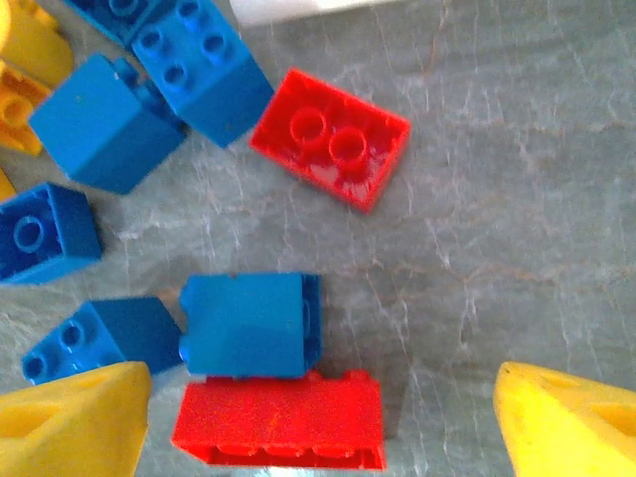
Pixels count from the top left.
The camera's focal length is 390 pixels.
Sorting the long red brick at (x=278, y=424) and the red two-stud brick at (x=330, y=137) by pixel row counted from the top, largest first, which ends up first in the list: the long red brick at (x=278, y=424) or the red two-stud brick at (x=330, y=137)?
the long red brick
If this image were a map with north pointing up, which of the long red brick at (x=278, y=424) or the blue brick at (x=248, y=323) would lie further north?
the blue brick
